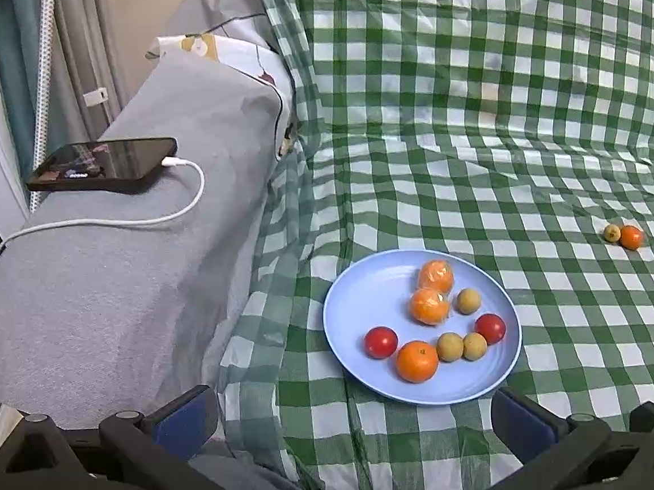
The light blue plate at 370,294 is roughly 20 centimetres across.
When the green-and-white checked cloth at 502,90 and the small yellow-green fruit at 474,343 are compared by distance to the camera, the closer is the small yellow-green fruit.
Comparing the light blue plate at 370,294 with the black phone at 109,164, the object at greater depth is the light blue plate.
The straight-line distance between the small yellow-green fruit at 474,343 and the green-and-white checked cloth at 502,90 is 53 centimetres.
